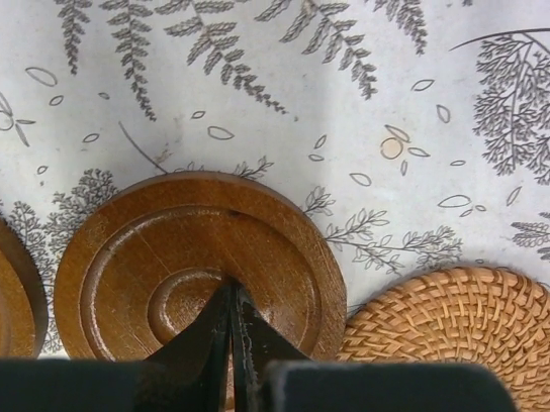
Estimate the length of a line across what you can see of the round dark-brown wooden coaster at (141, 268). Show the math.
Physical size: about 9.9 cm
Edges: (59, 267), (336, 265)
Apparent size = sqrt((336 - 59)^2 + (267 - 265)^2) = 277 px
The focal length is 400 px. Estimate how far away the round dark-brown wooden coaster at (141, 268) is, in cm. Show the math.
Depth = focal length * physical size / apparent size = 400 * 9.9 / 277 = 14.3 cm
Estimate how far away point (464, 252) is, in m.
0.15
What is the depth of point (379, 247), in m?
0.15
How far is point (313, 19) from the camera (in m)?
0.12
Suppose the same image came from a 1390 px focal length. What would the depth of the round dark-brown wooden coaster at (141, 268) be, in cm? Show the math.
Depth = focal length * physical size / apparent size = 1390 * 9.9 / 277 = 49.7 cm
